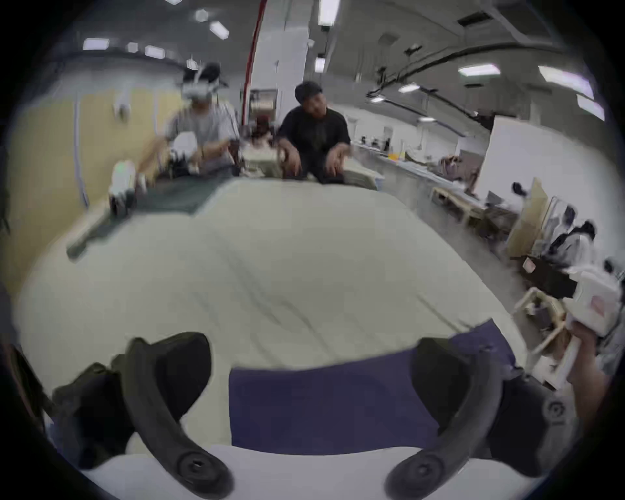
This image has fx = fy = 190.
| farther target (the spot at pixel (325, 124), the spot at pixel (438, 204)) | the spot at pixel (438, 204) |
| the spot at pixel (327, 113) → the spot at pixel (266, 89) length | 9ft |
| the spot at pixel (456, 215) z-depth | 9ft |
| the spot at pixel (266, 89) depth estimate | 9ft |
